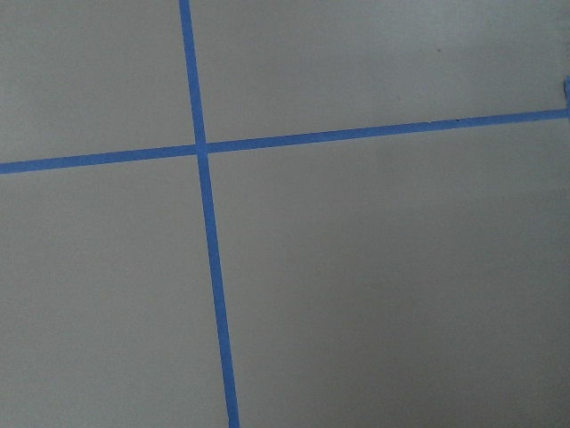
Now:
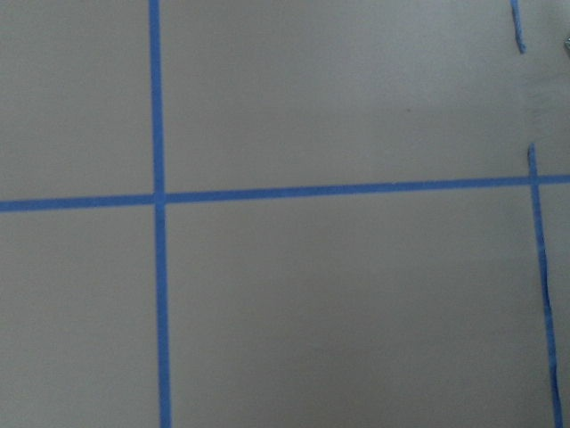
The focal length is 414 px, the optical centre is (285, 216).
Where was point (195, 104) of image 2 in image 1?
[229, 56]
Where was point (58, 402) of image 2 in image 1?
[118, 349]
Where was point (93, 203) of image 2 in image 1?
[139, 157]
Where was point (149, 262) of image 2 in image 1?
[196, 211]
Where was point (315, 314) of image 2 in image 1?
[361, 254]
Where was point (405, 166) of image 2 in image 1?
[440, 105]
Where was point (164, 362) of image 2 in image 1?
[217, 306]
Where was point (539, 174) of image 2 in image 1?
out of view
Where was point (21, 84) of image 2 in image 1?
[63, 47]
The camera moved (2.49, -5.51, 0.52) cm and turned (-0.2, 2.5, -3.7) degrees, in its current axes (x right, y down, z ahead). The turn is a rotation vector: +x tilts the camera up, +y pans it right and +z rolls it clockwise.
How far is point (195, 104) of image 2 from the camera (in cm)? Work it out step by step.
Same point in image 1: (229, 56)
Lens distortion: small
With the camera's turn undone = (229, 56) rotated by (0.2, -2.5, 3.7) degrees = (221, 49)
Disparity in y = 49 - 104 = -55 px
Pixels from centre = 49 - 216 = -167 px
Depth = (focal length * move down - pixels from centre * move ahead) / disparity = (414 * (-5.51) - (-167) * 0.52) / (-55) = (-2281.14 - (-86.84)) / (-55) = -2194.3 / (-55) = 39.9 cm
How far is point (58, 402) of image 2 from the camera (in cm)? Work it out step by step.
Same point in image 1: (118, 349)
Lens distortion: small
With the camera's turn undone = (118, 349) rotated by (0.2, -2.5, 3.7) degrees = (88, 338)
Disparity in y = 338 - 402 = -64 px
Pixels from centre = 338 - 216 = 122 px
Depth = (focal length * move down - pixels from centre * move ahead) / disparity = (414 * (-5.51) - 122 * 0.52) / (-64) = (-2281.14 - 63.44) / (-64) = -2344.58 / (-64) = 36.6 cm
